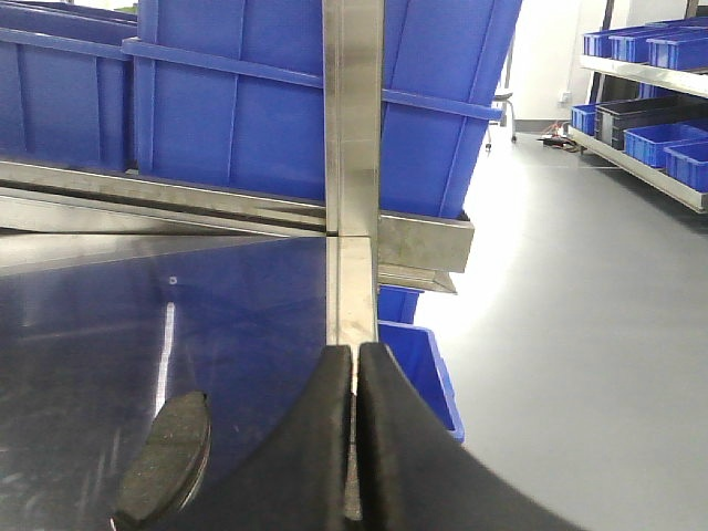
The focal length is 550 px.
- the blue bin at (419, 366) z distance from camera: 50.2 inches
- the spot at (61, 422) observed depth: 13.8 inches
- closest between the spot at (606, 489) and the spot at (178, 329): the spot at (178, 329)
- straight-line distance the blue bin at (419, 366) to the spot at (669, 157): 88.7 inches
